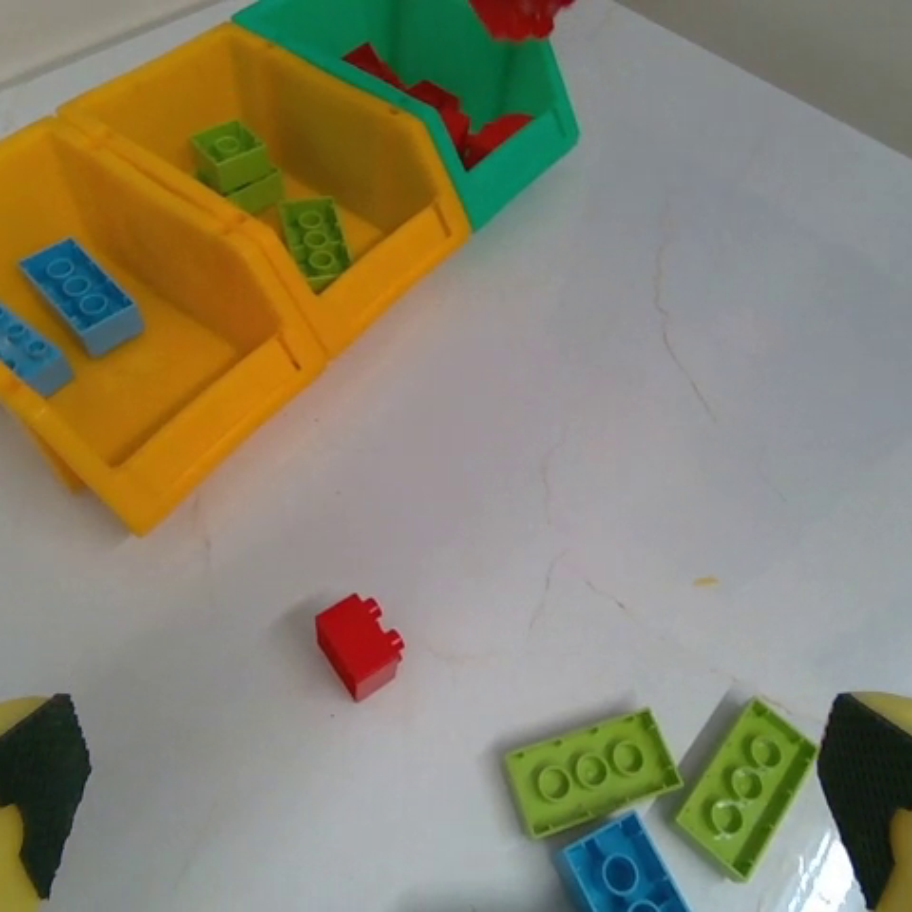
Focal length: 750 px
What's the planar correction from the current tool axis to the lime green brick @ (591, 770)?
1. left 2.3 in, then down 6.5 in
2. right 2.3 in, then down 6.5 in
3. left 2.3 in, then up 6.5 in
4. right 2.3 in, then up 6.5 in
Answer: 2
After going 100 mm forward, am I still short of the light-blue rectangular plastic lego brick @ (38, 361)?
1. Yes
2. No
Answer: 1
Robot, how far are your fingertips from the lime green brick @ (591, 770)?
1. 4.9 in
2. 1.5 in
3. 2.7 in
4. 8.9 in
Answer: 4
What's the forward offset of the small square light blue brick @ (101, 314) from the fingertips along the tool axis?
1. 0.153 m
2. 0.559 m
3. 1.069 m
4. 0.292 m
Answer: 4
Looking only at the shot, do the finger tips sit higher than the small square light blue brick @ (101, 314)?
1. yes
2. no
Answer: 2
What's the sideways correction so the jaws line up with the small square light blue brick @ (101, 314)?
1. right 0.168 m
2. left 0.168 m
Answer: 2
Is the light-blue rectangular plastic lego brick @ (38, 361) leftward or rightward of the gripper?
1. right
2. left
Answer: 2
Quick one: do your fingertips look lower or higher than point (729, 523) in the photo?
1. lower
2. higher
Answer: 1
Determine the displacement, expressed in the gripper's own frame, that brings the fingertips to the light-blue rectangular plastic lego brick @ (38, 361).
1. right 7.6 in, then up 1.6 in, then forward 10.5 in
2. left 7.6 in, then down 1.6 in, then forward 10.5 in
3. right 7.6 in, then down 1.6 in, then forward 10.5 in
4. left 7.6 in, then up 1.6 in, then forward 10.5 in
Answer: 2
